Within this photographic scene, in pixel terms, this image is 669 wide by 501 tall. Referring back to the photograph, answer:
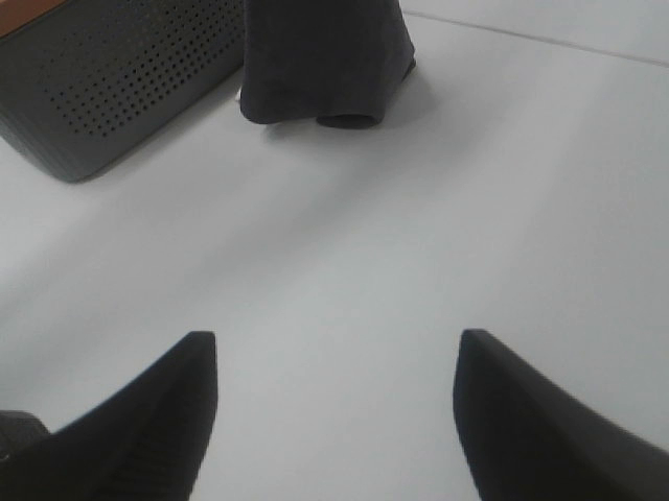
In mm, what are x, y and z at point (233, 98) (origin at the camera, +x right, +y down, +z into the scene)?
(-100, -133, 520)

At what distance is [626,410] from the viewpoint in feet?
0.970

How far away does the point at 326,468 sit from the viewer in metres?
0.312

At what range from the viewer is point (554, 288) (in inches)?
13.50

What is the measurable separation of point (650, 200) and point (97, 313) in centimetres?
41.3

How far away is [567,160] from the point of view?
395 mm

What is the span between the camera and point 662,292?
0.327 metres

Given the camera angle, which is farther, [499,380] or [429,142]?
[429,142]

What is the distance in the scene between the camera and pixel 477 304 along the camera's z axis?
1.142 feet

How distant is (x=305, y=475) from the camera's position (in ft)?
1.024

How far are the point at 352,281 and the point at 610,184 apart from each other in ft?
0.645

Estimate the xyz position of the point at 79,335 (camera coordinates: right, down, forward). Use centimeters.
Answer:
(-19.4, 7.9, 40.2)

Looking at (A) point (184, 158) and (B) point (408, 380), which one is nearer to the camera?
(B) point (408, 380)

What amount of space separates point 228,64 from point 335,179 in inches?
7.77

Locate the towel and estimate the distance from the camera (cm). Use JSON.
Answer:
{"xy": [325, 53], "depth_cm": 39.6}

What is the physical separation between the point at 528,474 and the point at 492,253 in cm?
29.5

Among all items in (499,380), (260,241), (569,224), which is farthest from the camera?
(260,241)

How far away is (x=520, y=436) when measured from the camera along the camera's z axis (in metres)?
0.087
